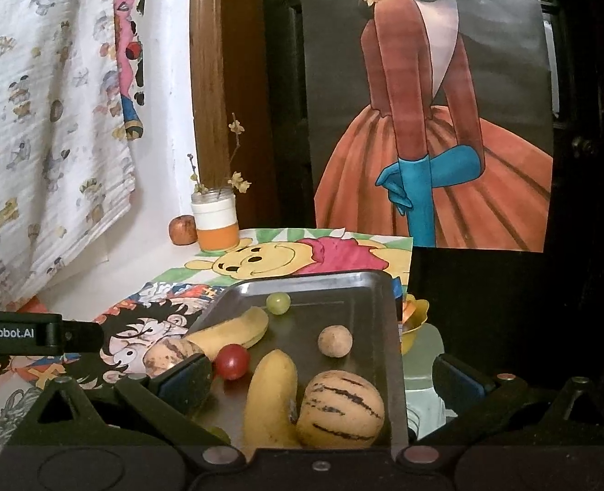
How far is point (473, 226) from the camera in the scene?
2.478ft

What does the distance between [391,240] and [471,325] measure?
1.471ft

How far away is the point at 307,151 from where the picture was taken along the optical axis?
83.7 centimetres

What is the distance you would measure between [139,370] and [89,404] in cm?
26.5

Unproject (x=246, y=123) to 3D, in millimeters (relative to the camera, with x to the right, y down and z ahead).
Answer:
(-125, -271, 724)

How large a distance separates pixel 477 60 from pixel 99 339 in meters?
0.843

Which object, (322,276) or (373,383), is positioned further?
(322,276)

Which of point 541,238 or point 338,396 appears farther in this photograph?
point 541,238

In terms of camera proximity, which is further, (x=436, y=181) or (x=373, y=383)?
(x=436, y=181)

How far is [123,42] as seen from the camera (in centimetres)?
51.5

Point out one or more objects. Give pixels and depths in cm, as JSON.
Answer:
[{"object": "yellow bowl", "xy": [414, 319], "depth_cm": 65.9}, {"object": "green grape", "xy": [278, 302], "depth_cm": 35.9}, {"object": "steel tray", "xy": [366, 319], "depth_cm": 32.6}, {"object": "small brown round fruit", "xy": [334, 342], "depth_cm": 26.7}, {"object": "red tomato", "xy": [232, 362], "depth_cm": 26.3}, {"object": "striped melon", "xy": [341, 409], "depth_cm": 16.1}]

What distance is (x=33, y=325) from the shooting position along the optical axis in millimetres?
119

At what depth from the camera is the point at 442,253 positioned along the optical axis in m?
0.802

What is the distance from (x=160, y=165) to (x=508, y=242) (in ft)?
2.708

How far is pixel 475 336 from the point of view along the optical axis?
83.7 cm

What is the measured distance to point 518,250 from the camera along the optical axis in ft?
2.399

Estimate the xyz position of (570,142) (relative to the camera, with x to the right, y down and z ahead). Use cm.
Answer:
(63.1, -26.5, 60.4)

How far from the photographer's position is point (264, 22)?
75.6cm
